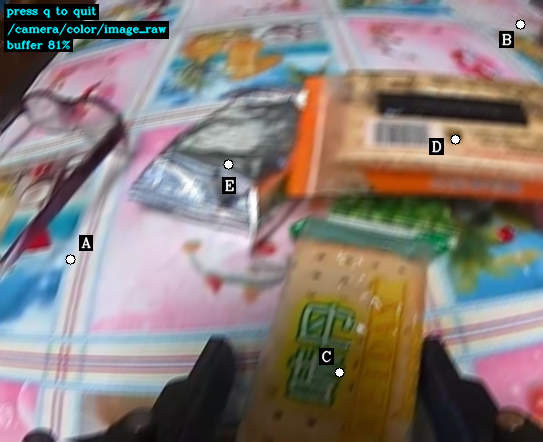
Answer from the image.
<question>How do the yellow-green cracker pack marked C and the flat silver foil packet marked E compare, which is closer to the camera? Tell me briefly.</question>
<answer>The yellow-green cracker pack, by the look of it.</answer>
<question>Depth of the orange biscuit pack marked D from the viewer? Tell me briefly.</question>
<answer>Depth: 11.7 cm.</answer>
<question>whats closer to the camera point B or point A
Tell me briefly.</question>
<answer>Point A is closer to the camera.</answer>
